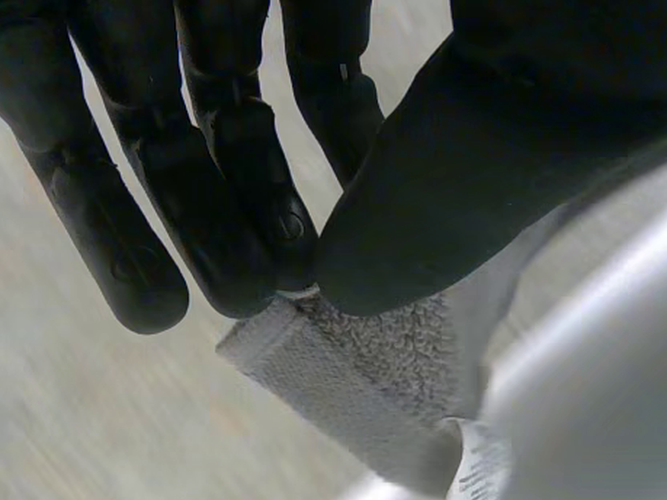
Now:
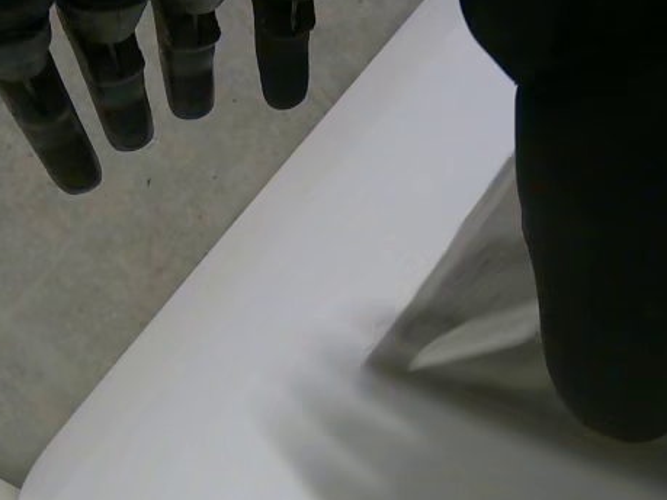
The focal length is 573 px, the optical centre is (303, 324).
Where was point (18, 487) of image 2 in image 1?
out of view
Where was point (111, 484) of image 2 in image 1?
out of view
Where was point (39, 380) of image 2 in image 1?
out of view
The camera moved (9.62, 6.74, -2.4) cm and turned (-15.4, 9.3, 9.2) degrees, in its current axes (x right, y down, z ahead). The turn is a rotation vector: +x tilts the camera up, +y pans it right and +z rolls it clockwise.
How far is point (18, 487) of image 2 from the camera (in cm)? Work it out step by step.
Same point in image 1: out of view, so can't triangulate
Depth by eye ≈ 64.9 cm
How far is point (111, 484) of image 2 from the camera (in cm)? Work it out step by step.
Same point in image 1: out of view, so can't triangulate
Depth by eye ≈ 43.0 cm
